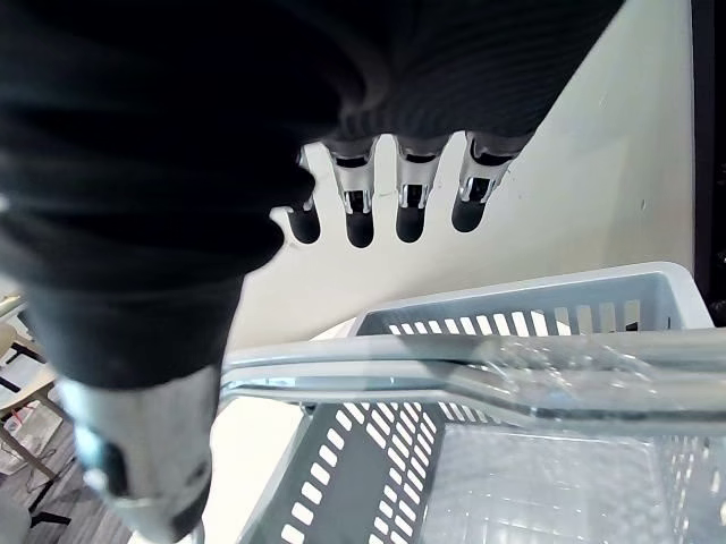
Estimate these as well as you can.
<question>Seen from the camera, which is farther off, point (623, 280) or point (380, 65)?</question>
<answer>Point (623, 280)</answer>
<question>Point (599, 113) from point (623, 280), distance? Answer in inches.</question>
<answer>10.6 inches</answer>
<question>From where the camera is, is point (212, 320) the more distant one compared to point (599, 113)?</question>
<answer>No</answer>
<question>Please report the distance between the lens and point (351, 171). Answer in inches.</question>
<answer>5.6 inches</answer>
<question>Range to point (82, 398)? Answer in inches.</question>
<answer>2.5 inches</answer>
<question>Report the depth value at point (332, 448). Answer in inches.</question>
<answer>11.3 inches</answer>
